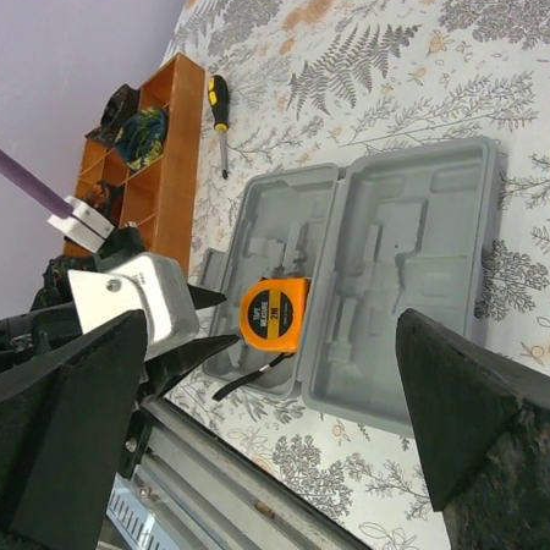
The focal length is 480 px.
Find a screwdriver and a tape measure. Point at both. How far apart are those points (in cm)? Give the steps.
Screwdriver: at (216, 86), depth: about 59.6 cm
Tape measure: at (274, 304), depth: about 38.7 cm
Offset across the image: about 26.4 cm
Depth offset = 59.6 - 38.7 = 20.9 cm
Straight-line distance = sqrt(offset across the image^2 + depth offset^2) = sqrt(26.4^2 + 20.9^2) = 33.7 cm
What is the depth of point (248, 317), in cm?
39.5
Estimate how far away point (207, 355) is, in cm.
32.2
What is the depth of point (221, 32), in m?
0.69
